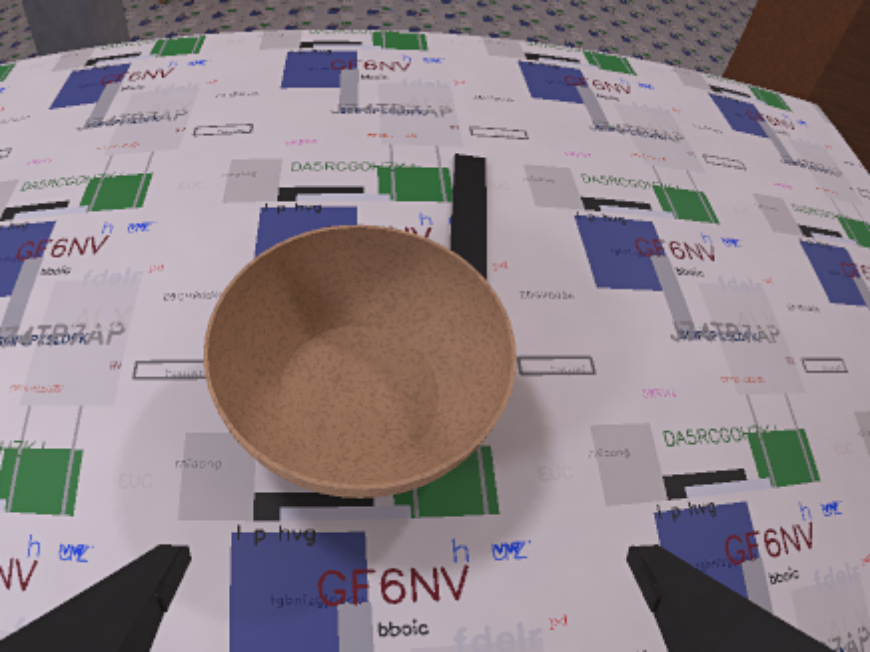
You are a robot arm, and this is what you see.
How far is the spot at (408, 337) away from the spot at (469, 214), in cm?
12
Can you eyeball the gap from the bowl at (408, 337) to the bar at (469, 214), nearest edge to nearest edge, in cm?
3
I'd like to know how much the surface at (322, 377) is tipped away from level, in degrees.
0
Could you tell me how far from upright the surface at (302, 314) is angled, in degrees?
44
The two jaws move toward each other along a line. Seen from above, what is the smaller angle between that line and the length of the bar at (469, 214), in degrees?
86
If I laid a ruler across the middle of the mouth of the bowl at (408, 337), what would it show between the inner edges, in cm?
14
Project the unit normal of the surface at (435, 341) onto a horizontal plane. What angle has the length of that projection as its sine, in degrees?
43
